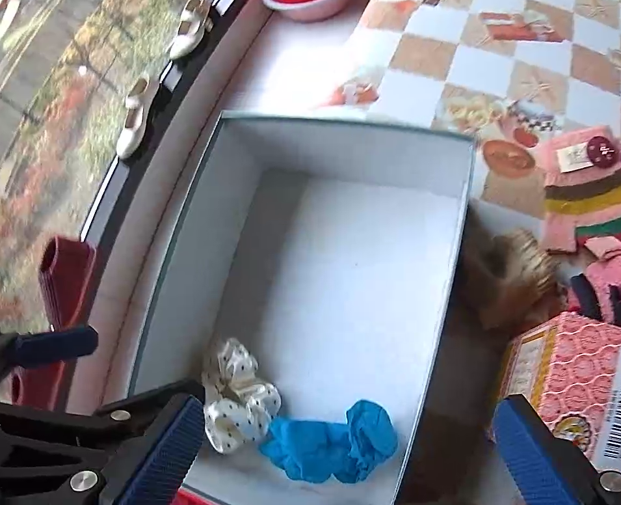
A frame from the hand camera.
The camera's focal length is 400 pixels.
The camera depth at point [426, 90] is 38.8 cm.
Point [84, 465] sits 9.2 cm from the camera.
Measured point to point, point [393, 160] and point [83, 486] are 30.3 cm apart.
The distance from the camera to point [83, 486] is 6.6 cm.
Point [449, 148] and point [143, 129] differ in depth, and the closer of them is point [449, 148].
Looking through the camera, point [499, 343] is about 29.8 cm away.
